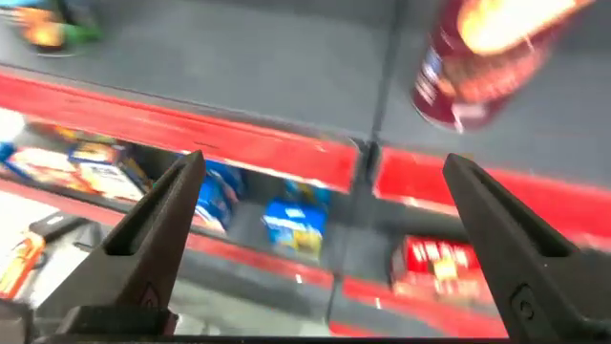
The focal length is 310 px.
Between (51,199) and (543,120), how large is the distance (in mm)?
863

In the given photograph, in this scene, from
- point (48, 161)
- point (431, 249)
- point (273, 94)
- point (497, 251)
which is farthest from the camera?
point (48, 161)

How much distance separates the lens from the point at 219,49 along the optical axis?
29.6cm

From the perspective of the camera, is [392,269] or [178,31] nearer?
[178,31]

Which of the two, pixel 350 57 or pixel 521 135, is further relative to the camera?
pixel 350 57

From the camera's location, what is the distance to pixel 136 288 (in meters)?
0.071

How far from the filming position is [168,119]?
255 millimetres

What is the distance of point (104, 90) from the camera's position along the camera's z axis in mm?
271

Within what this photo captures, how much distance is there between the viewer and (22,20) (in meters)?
0.264

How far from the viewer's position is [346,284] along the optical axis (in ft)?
1.791

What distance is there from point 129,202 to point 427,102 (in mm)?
608

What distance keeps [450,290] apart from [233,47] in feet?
1.468

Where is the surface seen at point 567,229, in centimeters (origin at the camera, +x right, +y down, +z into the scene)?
(17.8, 4.0, 20.8)

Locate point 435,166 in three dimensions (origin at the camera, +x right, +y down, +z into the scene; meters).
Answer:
(0.090, -0.003, 0.212)

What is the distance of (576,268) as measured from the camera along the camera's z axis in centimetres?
7.2

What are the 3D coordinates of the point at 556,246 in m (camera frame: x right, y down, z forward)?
(0.065, 0.019, 0.079)

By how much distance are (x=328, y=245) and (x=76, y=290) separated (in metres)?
0.520

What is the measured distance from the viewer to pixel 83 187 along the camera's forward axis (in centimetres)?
62.8

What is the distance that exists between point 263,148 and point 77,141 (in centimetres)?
47.6

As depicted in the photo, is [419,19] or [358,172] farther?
[419,19]

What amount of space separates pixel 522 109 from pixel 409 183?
10.3 cm

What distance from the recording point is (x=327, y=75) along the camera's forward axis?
0.869 ft

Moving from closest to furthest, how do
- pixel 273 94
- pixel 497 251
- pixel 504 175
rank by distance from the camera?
pixel 497 251
pixel 504 175
pixel 273 94
